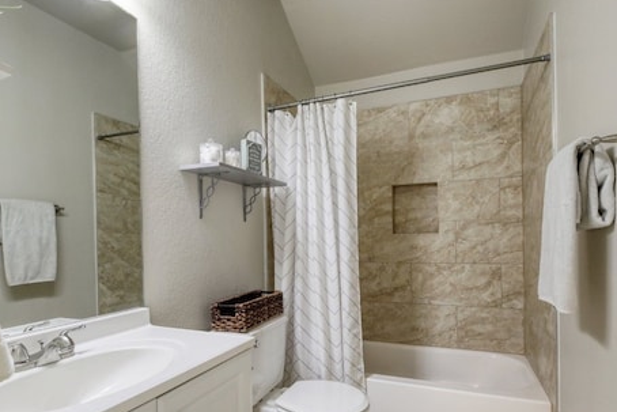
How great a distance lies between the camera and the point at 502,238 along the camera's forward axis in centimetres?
234

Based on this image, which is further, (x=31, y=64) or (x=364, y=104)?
(x=364, y=104)

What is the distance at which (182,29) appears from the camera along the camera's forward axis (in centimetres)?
164

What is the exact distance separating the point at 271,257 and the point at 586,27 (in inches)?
72.5

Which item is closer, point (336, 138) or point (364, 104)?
point (336, 138)

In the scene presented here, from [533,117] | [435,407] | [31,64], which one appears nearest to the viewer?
[31,64]

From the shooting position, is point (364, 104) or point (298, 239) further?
point (364, 104)

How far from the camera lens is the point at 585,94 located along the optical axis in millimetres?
1198

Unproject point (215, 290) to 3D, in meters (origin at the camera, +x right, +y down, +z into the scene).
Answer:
(-0.46, 0.43, 1.67)

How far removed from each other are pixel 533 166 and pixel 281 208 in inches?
60.7

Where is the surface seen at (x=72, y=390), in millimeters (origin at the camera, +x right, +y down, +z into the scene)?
(-658, 522, 931)

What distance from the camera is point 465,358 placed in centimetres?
229

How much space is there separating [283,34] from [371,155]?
3.60ft

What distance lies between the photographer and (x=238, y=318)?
149 centimetres

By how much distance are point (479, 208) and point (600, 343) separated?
152 cm

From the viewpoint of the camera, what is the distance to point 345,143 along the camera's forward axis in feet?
6.63

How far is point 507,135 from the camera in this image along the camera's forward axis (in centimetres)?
239

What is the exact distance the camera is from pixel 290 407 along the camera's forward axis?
1.36 m

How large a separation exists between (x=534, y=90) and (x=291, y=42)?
1.69m

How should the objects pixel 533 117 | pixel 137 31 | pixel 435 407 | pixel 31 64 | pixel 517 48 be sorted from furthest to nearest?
pixel 517 48 > pixel 533 117 > pixel 435 407 > pixel 137 31 > pixel 31 64

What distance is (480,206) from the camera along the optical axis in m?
2.41

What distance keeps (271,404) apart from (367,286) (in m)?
1.41

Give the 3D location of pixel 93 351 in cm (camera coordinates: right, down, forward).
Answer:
(-66, 45, 103)
